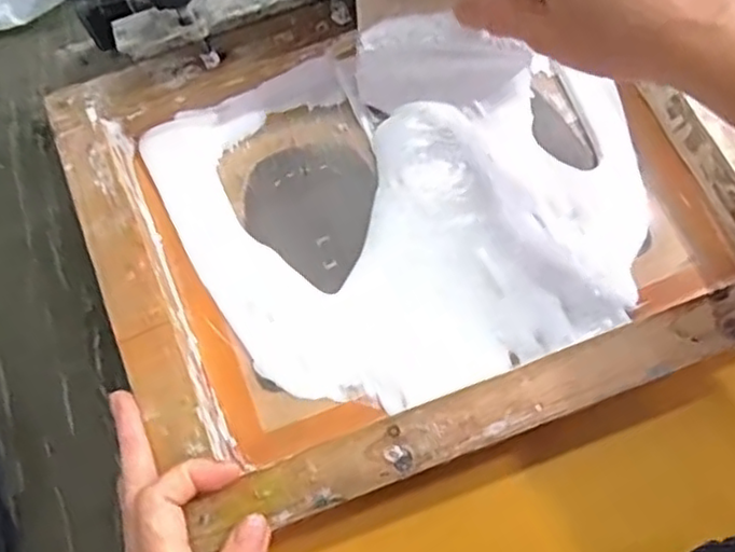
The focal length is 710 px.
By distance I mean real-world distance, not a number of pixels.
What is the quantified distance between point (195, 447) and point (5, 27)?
37.3 centimetres

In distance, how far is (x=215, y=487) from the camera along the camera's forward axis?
12.72 inches

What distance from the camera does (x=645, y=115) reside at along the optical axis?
0.413m

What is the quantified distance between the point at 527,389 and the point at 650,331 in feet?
0.223

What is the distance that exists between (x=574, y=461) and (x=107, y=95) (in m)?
0.324

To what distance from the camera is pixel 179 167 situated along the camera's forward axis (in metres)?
0.422

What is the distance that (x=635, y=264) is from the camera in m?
0.383

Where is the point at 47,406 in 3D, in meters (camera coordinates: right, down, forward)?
(-0.193, 0.080, 0.433)

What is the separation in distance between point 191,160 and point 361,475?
21.3cm

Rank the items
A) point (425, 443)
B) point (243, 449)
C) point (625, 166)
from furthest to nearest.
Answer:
point (625, 166) → point (243, 449) → point (425, 443)

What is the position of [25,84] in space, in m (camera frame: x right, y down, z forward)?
(-0.244, -0.136, 0.523)

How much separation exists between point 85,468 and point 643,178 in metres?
0.367

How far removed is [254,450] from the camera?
362 millimetres

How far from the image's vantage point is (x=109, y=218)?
1.259 ft

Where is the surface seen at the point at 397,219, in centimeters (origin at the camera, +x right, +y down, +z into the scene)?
(1.7, -3.1, 39.4)

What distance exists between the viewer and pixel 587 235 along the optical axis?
0.390 meters

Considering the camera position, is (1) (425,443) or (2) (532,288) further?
(2) (532,288)

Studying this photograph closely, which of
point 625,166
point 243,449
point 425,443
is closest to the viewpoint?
point 425,443

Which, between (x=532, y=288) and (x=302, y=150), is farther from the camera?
(x=302, y=150)

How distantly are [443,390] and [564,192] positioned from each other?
134mm

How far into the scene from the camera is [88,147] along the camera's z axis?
15.69 inches

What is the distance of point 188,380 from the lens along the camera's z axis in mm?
351

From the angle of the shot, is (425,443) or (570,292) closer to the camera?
(425,443)
